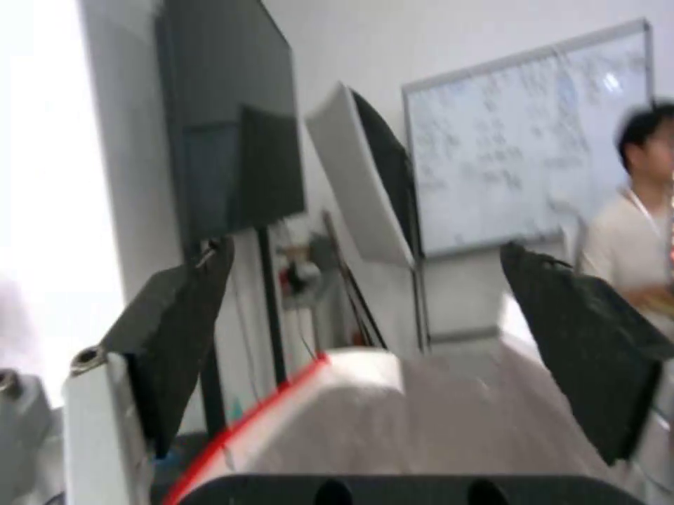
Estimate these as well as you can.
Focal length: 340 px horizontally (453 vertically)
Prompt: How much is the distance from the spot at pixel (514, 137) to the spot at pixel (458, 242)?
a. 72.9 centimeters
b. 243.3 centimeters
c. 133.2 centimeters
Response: a. 72.9 centimeters

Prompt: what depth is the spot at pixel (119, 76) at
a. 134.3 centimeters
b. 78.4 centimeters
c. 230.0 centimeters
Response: b. 78.4 centimeters

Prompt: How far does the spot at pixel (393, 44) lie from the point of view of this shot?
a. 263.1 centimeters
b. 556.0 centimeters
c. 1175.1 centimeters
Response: a. 263.1 centimeters

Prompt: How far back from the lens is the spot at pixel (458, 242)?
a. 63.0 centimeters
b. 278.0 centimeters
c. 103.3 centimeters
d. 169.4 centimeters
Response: b. 278.0 centimeters

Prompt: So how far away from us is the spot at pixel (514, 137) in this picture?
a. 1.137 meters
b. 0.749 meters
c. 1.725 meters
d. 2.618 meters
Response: d. 2.618 meters

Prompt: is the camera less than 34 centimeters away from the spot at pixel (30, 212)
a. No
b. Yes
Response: a. No

